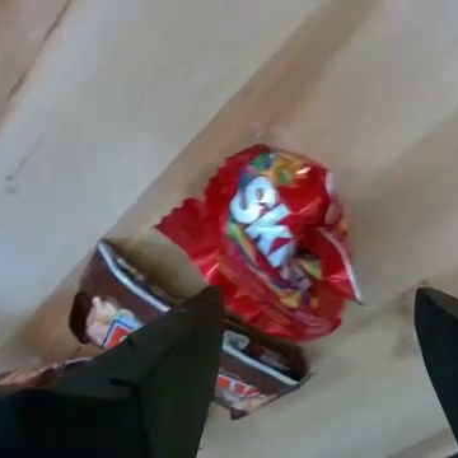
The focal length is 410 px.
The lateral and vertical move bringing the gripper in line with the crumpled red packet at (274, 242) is 13 mm left and 16 mm up.
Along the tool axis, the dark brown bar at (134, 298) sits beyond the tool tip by 25 mm.
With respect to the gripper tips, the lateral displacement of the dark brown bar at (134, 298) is 60 mm left.
